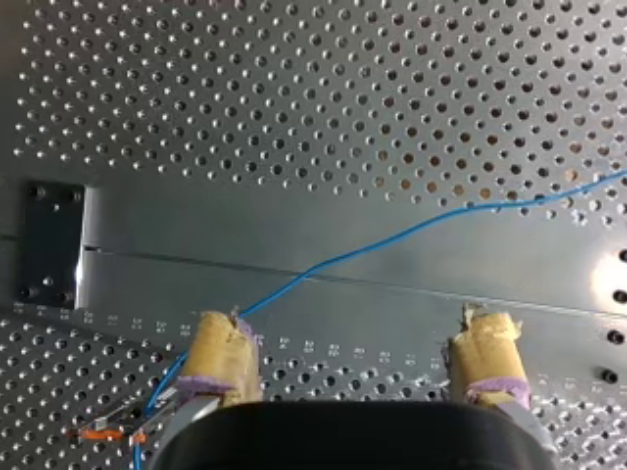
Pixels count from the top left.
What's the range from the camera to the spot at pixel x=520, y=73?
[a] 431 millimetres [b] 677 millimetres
a

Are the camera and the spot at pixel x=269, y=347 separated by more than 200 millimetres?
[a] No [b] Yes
b

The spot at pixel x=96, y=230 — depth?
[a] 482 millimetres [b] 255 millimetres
a

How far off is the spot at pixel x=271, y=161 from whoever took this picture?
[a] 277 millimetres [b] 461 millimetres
b

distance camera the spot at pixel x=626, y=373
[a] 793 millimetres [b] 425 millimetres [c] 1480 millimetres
b

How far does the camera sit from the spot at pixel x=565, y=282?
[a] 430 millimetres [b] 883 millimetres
a

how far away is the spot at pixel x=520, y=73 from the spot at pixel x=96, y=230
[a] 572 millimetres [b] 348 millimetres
b

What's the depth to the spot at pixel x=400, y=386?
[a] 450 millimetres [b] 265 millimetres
a

